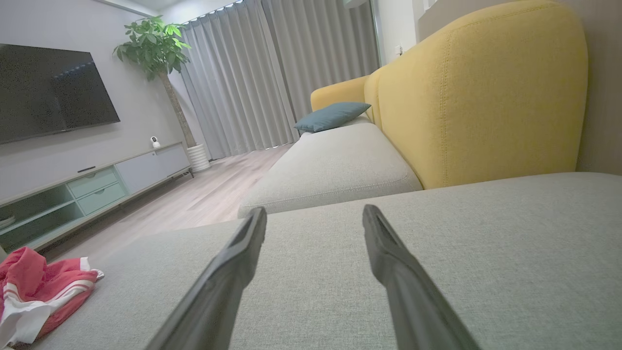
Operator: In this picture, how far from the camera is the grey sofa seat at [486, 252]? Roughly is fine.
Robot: The camera is 10 in from the grey sofa seat at [486, 252].
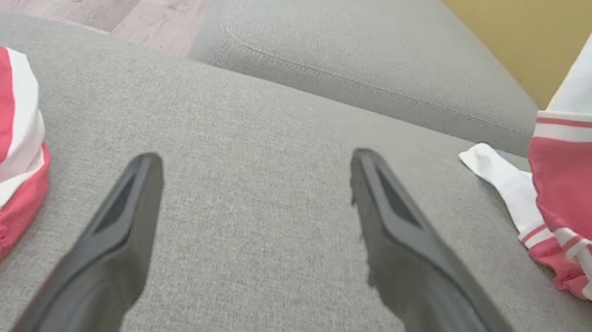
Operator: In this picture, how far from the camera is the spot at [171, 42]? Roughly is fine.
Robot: The camera is 50 in from the spot at [171, 42].
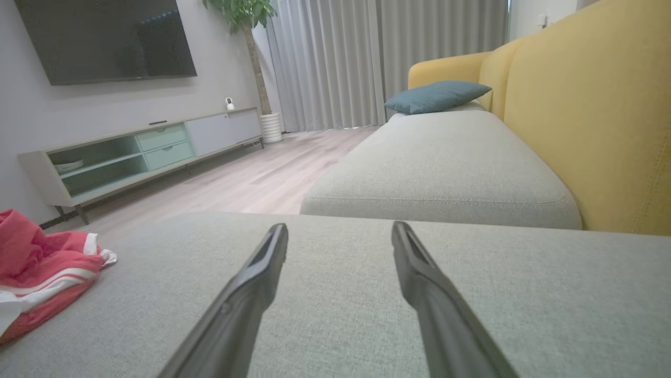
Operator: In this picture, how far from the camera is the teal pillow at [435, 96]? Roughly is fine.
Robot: The camera is 57 in from the teal pillow at [435, 96].
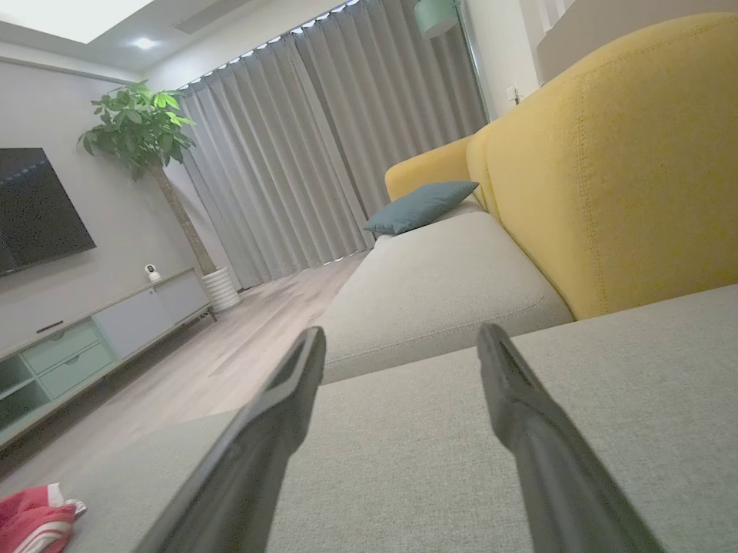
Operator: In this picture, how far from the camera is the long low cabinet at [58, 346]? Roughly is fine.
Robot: The camera is 82 in from the long low cabinet at [58, 346].
